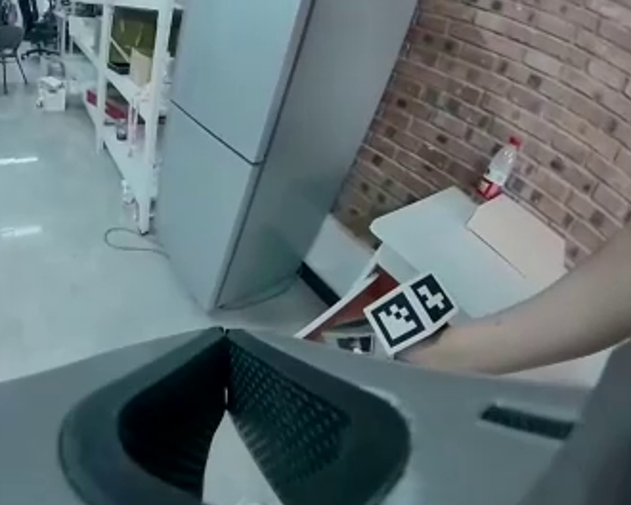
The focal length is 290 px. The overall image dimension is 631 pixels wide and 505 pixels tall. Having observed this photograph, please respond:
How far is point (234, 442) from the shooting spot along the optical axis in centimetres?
83.4

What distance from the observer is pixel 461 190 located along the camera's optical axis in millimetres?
975

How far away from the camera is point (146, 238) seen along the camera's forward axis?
47.27 inches

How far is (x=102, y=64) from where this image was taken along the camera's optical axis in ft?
3.750

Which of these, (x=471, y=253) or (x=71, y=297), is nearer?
(x=471, y=253)

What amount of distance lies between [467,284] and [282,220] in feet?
2.039

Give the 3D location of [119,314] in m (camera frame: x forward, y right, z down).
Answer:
(0.909, -0.695, 0.264)

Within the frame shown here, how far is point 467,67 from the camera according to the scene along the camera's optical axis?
0.824 metres

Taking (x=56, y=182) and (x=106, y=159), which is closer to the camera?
(x=56, y=182)

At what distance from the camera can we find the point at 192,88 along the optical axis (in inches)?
28.88

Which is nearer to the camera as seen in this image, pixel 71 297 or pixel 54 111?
pixel 71 297

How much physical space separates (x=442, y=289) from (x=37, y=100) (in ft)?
9.696

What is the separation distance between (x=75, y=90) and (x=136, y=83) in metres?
1.411

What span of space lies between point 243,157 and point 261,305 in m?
0.734

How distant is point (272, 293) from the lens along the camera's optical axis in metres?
1.324

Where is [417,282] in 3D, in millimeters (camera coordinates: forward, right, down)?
(373, 125, 38)

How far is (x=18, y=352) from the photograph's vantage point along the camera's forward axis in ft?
2.018

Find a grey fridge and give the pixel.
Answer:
(293, 50)
